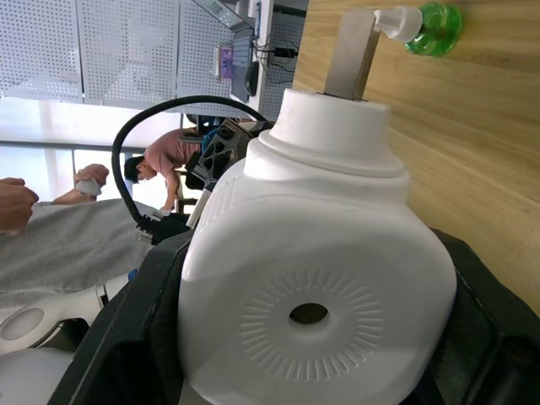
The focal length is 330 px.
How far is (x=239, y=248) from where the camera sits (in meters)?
0.06

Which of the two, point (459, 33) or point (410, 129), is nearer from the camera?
point (459, 33)

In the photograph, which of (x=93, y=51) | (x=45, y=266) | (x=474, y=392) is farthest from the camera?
(x=93, y=51)

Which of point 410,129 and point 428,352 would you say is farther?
point 410,129

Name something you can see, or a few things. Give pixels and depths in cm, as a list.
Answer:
- heater (312, 286): 6.5 cm

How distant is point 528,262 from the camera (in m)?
0.23

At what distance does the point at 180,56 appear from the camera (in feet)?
4.12

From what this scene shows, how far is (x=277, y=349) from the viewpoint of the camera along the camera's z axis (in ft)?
0.23

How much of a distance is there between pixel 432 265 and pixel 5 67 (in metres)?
1.49

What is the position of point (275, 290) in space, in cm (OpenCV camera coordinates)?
(0.1, 1.7, 6.5)

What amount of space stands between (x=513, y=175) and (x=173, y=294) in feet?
0.89

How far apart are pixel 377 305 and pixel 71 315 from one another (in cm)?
34.0

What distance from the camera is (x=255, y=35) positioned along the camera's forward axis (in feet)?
3.44

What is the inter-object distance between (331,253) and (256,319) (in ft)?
0.07

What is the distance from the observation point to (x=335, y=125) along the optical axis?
62 mm

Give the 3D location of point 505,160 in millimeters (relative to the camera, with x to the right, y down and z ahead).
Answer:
(182, -34, 250)

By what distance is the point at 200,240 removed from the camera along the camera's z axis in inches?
2.46

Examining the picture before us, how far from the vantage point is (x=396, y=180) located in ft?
0.21
